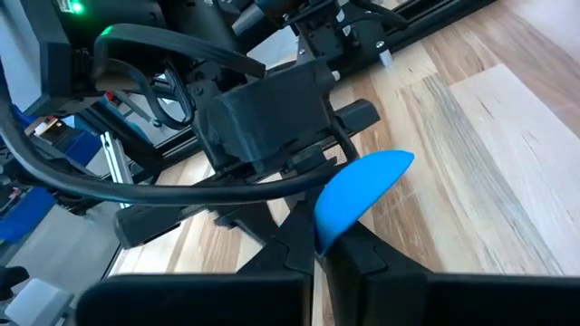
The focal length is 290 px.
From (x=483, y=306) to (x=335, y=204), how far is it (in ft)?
0.16

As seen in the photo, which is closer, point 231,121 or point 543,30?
point 231,121

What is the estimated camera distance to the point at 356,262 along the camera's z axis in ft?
0.21

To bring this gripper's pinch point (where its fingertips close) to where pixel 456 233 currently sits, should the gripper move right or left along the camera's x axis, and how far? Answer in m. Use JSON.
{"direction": "right", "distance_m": 0.090}

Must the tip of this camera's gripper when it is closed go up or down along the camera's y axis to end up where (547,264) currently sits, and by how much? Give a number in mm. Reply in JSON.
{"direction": "down", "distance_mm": 31}

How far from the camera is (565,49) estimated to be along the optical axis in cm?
21.7

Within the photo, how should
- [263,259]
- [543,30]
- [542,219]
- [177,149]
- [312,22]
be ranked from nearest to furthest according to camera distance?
[263,259] < [542,219] < [543,30] < [312,22] < [177,149]

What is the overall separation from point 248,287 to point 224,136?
0.396 ft

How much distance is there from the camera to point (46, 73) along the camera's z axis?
4.90 inches

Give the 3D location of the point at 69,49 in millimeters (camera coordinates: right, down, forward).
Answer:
(-95, -50, 127)

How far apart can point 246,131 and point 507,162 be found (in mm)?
168

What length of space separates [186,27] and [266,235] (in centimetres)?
13.3

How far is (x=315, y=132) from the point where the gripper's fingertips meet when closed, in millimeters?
50

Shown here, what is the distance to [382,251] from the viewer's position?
0.219 ft

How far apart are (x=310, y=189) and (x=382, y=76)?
0.25 meters

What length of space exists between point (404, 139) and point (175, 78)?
0.600ft

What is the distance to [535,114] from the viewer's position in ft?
0.65

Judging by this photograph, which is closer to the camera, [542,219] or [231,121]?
[231,121]

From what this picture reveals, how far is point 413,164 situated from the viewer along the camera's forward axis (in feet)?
0.74

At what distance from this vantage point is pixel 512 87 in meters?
0.22

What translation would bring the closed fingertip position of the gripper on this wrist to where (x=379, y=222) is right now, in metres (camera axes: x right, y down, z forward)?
(0.054, 0.023, 0.103)

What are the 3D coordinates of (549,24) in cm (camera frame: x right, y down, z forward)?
(21.3, -11.5, 24.1)

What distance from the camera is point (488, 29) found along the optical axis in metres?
0.28

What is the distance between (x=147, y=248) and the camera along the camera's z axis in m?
0.37

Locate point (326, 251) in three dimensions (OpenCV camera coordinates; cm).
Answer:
(1.0, 2.4, 8.3)

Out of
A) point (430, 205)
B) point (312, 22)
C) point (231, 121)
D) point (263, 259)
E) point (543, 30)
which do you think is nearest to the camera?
point (263, 259)

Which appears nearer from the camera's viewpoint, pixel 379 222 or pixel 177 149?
pixel 379 222
